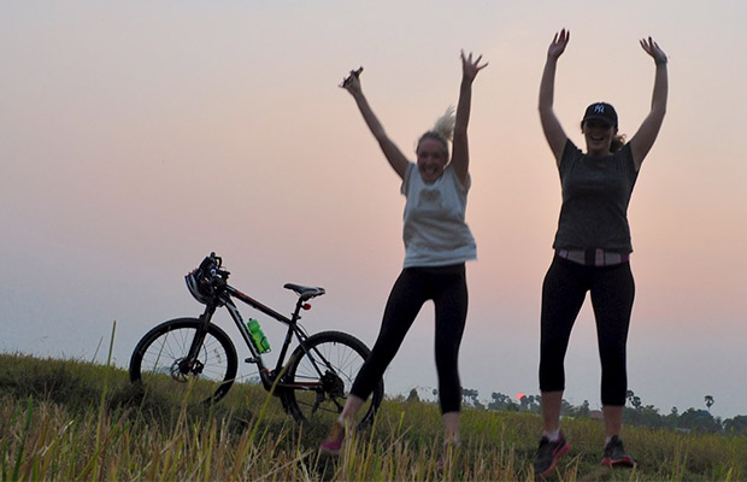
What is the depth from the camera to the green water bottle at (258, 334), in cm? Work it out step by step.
Edge pixels: (249, 318), (266, 353)
Actual size across the line of sight ≈ 33.3 cm
Apparent size = √((266 − 249)² + (353 − 318)²) = 39 px
Focal length ≈ 890 px
Distance = focal length × actual size ÷ apparent size = 890 × 33.3 ÷ 39 = 759.9 cm
